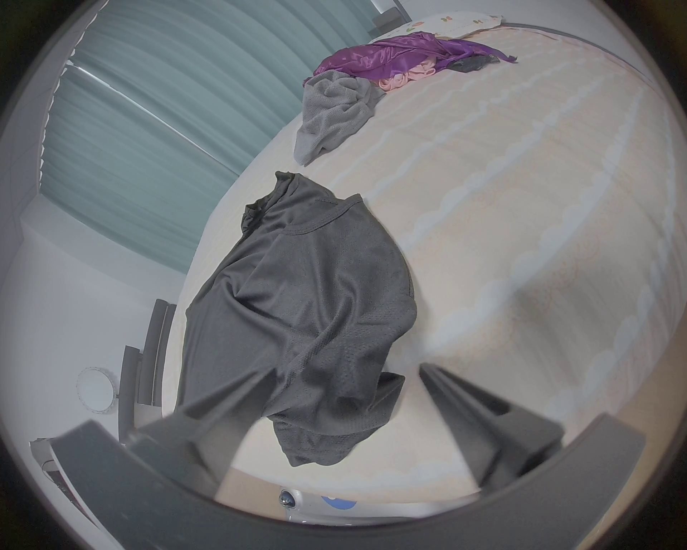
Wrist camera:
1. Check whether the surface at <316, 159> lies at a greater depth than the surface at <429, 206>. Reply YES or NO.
YES
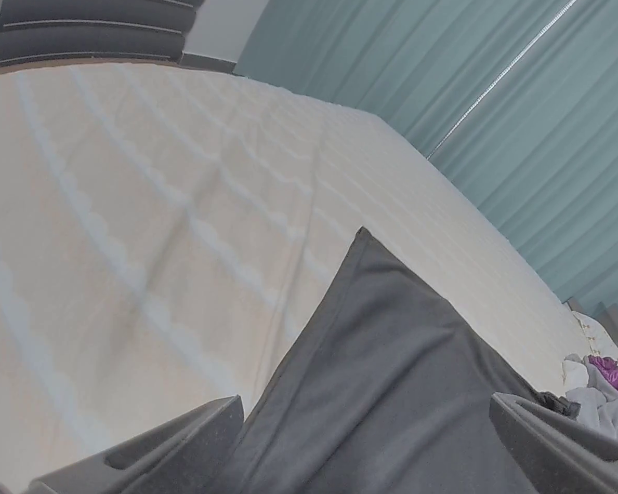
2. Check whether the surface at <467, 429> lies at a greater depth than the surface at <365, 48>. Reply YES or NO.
NO
